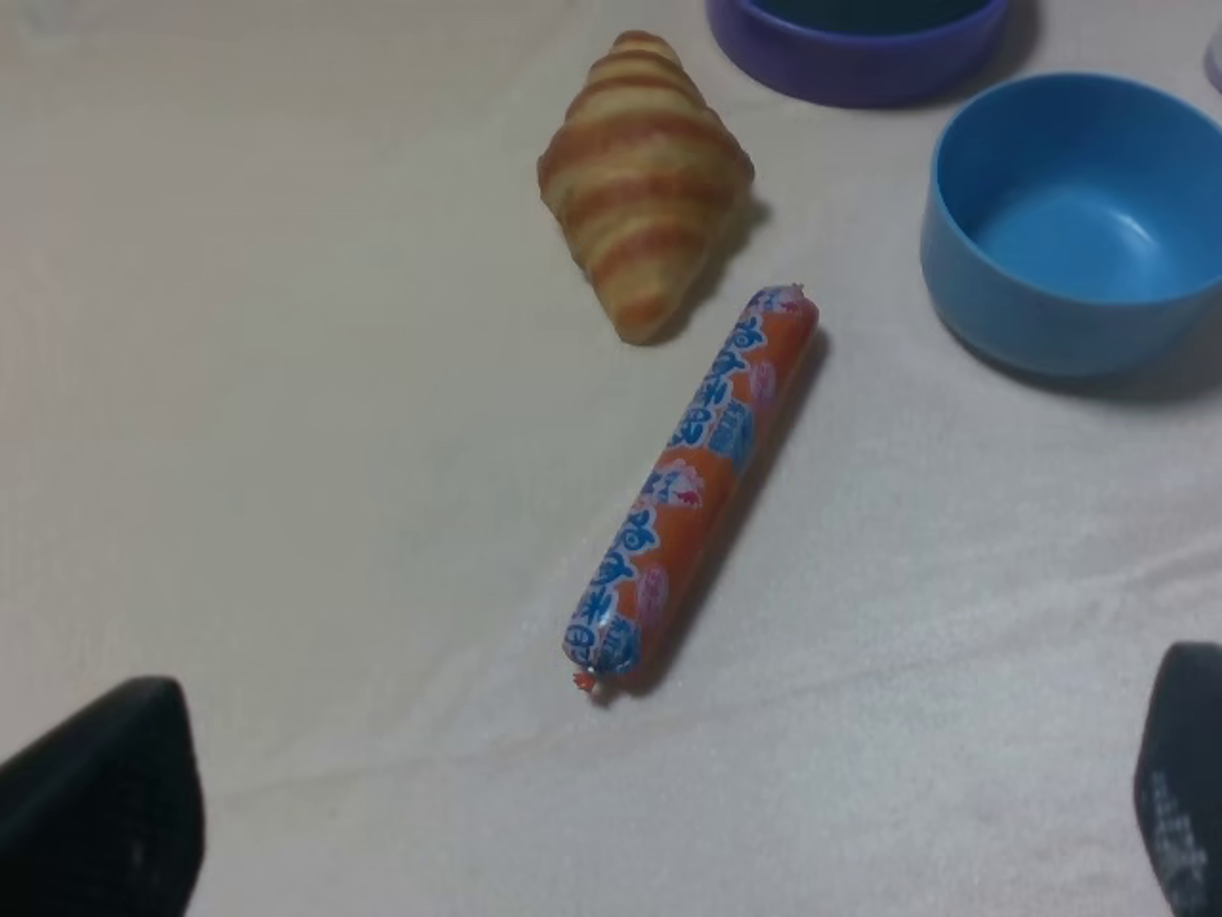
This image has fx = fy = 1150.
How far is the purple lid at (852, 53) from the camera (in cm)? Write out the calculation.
Real size ≈ 11.6 cm
Edge pixels: (726, 53), (990, 53)
Size in the image = 990 − 726 = 264 px
Depth = focal length × real size / size in the image = 1150 × 11.6 / 264 = 50.5 cm
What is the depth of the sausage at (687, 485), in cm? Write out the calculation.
Real size ≈ 2.8 cm
Edge pixels: (654, 467), (726, 506)
Size in the image = √((726 − 654)² + (506 − 467)²) = 82 px
Depth = focal length × real size / size in the image = 1150 × 2.8 / 82 = 39.3 cm
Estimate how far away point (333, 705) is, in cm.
37.6
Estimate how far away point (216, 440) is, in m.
0.432
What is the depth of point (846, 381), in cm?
43.8
